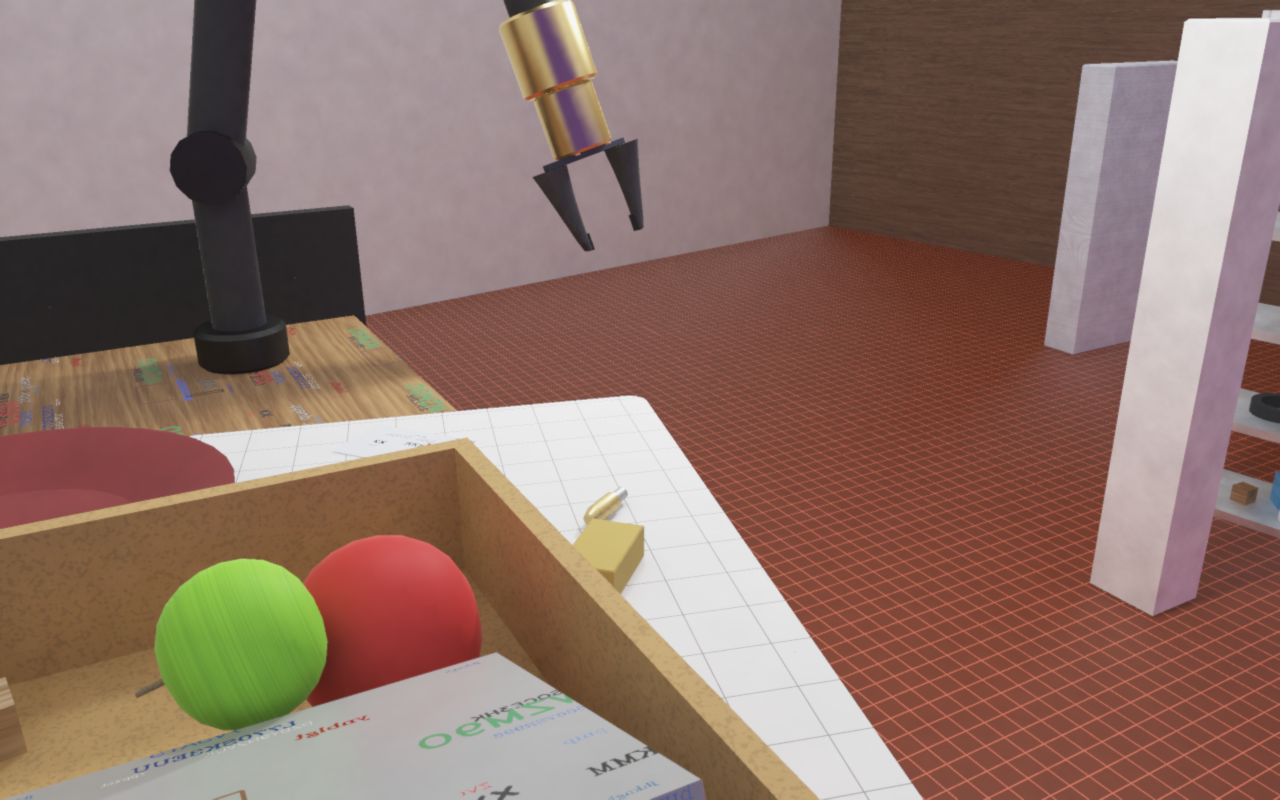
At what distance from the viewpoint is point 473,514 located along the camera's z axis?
52.1cm

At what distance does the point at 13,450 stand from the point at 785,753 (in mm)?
552

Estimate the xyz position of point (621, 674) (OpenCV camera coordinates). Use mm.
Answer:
(-7, 103, 380)

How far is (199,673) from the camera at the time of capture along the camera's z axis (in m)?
0.337

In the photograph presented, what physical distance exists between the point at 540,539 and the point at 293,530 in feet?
0.476

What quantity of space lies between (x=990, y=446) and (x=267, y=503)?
2049mm

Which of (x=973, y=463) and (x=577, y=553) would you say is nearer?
(x=577, y=553)

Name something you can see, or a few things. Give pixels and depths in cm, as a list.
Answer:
- plug [605,505]: 61.0 cm

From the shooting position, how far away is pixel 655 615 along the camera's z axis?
1.694ft

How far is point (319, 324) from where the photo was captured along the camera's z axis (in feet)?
3.346

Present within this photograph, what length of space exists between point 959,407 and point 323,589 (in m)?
2.317

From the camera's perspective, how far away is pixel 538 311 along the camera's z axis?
3.383 meters

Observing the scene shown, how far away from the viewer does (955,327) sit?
316.8 centimetres

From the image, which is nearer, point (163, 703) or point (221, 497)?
point (163, 703)

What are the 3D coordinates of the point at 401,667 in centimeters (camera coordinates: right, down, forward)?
(-9.1, 10.2, 38.6)

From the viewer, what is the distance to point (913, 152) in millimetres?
4277

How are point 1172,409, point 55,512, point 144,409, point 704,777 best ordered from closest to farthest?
point 704,777, point 55,512, point 144,409, point 1172,409

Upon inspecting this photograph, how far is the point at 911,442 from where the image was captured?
2.320m
